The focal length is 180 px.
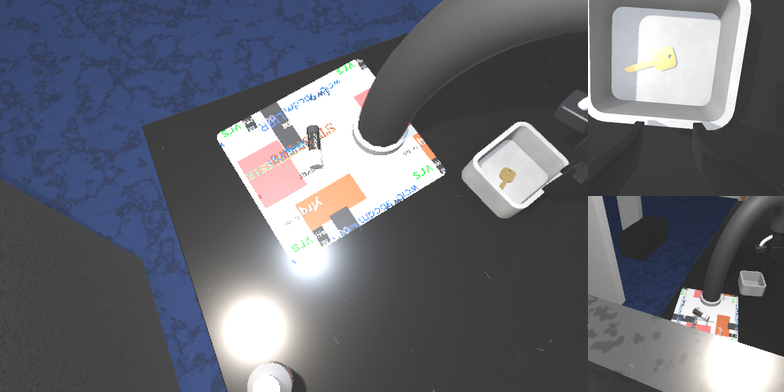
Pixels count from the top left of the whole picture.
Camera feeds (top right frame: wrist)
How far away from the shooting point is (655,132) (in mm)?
198

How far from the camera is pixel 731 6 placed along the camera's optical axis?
14.1 cm

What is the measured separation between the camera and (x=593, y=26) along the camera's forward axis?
12.9 centimetres

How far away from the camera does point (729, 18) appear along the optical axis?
0.153 m

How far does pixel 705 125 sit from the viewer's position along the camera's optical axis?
5.66 inches

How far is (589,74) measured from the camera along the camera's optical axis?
5.04 inches

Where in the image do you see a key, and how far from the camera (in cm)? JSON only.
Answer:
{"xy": [656, 60], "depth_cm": 17.6}

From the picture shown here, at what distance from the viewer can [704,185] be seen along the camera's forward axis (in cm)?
21.5

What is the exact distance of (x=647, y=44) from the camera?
17.6cm

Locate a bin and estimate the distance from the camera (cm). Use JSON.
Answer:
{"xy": [650, 25], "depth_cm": 17.2}

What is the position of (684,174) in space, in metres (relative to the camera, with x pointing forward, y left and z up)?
(0.211, 0.003, -0.089)

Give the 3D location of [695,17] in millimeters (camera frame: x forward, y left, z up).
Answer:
(175, -8, 76)
